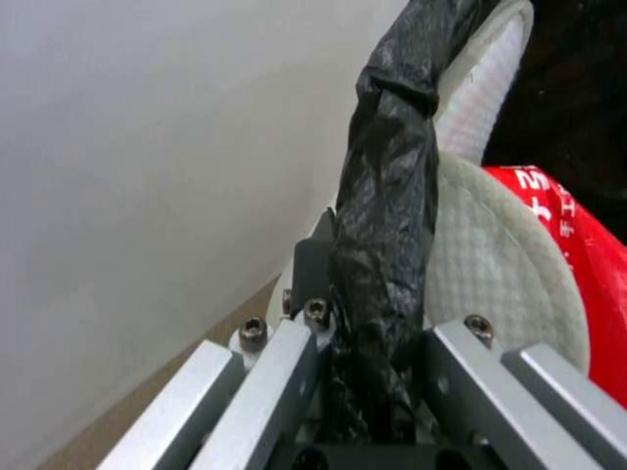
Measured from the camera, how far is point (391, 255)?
0.093 metres

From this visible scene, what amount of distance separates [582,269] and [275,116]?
0.348 metres

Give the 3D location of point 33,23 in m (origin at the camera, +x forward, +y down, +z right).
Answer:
(0.238, -0.120, -0.209)

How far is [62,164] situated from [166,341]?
0.218m

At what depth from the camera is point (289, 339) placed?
85mm

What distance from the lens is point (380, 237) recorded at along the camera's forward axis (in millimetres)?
95

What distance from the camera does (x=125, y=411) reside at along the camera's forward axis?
1.345 feet

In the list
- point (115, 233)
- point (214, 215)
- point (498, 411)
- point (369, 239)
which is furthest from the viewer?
point (214, 215)

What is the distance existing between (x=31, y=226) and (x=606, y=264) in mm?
387

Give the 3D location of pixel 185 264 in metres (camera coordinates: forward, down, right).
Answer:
(0.401, 0.027, -0.159)

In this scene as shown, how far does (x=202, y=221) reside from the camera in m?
0.394

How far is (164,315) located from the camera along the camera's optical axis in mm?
411

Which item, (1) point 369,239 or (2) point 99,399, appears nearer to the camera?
(1) point 369,239

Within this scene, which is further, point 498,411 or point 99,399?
point 99,399

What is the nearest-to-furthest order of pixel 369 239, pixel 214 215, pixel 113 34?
1. pixel 369 239
2. pixel 113 34
3. pixel 214 215

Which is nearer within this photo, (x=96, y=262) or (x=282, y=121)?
(x=96, y=262)

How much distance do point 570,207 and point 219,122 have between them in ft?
1.066

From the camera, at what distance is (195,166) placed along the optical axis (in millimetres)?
360

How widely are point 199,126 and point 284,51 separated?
123mm

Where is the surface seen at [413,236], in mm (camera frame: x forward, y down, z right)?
(95, 0, 30)

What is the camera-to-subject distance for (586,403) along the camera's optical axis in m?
0.067

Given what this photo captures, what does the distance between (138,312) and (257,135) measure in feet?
0.708

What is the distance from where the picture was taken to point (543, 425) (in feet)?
0.202
